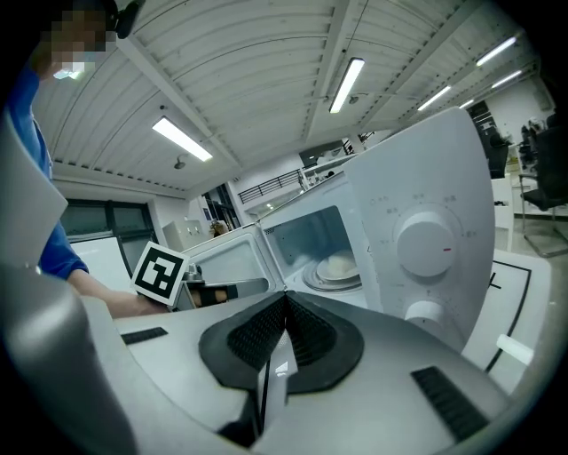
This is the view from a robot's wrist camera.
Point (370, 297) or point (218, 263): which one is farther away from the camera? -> point (218, 263)
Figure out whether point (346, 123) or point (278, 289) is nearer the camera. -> point (278, 289)
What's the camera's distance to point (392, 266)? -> 3.5 in
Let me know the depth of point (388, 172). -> 2.8 in
